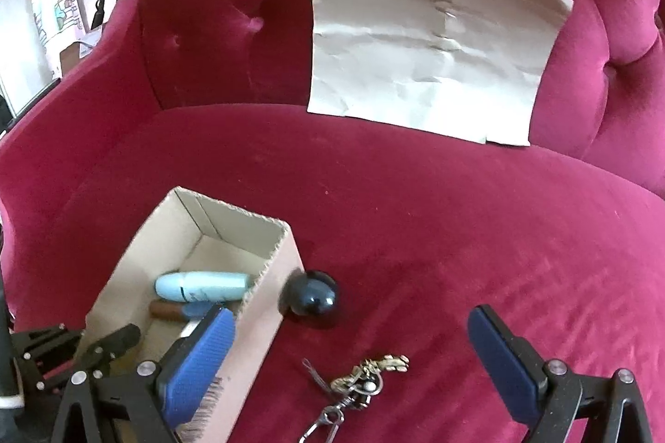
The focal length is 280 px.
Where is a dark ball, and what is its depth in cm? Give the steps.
Position in the image: (311, 293)
Opposite edges: (310, 270), (310, 315)
Apparent size = 315 - 270 = 45 px
Real size ≈ 3.1 cm
Depth = focal length × real size / apparent size = 280 × 3.1 / 45 = 19.3 cm
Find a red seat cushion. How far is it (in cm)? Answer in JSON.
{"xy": [426, 226], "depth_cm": 25.5}
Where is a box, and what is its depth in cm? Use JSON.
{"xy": [192, 232], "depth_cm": 23.6}
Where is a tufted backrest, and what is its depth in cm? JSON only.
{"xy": [226, 5], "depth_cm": 31.0}
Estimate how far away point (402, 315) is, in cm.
21.0
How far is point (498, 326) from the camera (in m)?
0.09
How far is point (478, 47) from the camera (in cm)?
27.2
